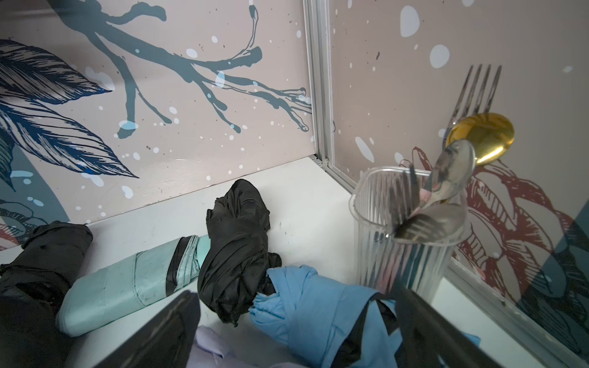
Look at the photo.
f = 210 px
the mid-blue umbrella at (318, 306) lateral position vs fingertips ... 0.018 m to the right
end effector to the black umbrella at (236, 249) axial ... 0.099 m
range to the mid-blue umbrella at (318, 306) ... 0.168 m
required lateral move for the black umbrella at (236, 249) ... left
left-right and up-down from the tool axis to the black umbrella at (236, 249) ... 0.062 m to the left; 0.065 m down
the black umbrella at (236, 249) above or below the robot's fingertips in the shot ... above
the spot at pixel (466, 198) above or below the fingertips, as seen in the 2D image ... above
